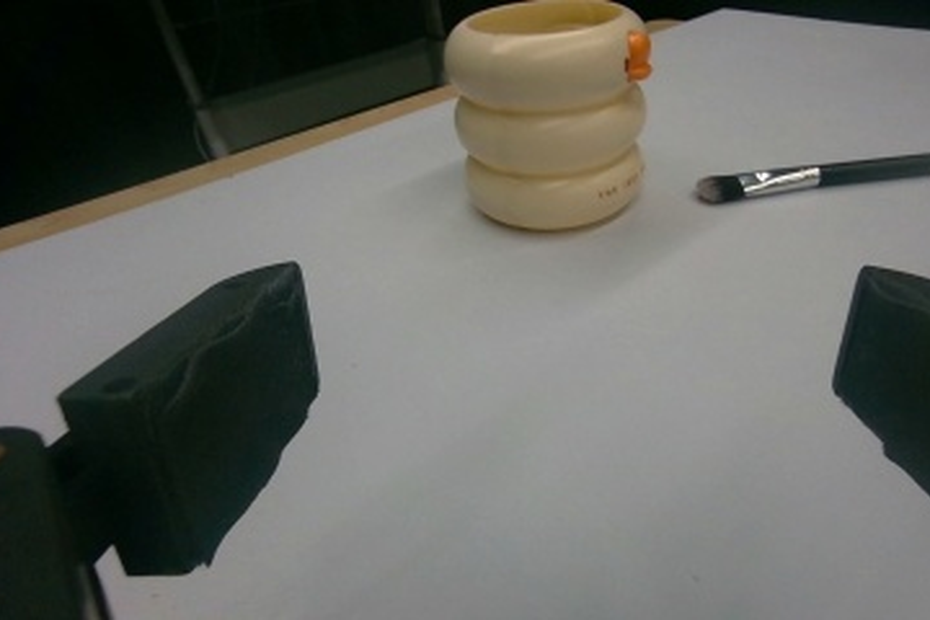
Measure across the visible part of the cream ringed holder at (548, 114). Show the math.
Physical size ≈ 9.6 cm
Opposite edges: (455, 116), (644, 116)
Size in the image = 644 − 455 = 189 px
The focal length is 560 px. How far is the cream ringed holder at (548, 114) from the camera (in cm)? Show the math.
Distance = focal length × physical size ÷ size in the image = 560 × 9.6 ÷ 189 = 28.4 cm
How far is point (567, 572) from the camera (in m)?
0.160
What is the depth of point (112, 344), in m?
0.255
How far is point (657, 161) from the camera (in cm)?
36.7
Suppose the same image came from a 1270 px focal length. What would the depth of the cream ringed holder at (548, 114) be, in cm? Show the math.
Distance = focal length × physical size ÷ size in the image = 1270 × 9.6 ÷ 189 = 64.5 cm
